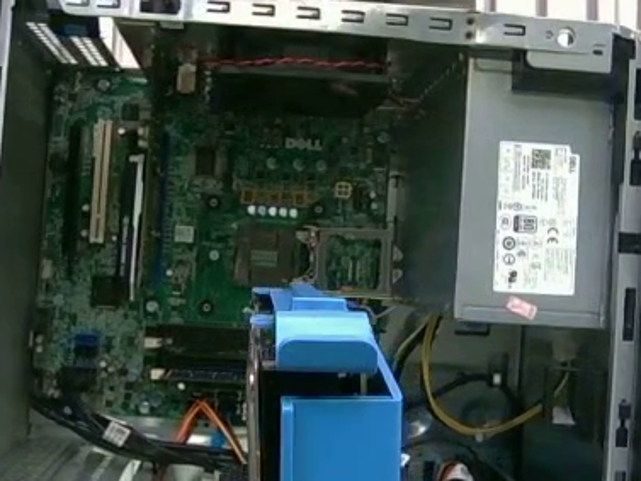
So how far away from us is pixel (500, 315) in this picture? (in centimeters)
35 centimetres.
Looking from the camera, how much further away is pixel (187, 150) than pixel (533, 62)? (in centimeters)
13 centimetres.
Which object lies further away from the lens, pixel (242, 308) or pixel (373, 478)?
Pixel (242, 308).
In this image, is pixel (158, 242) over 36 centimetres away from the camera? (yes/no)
Yes.
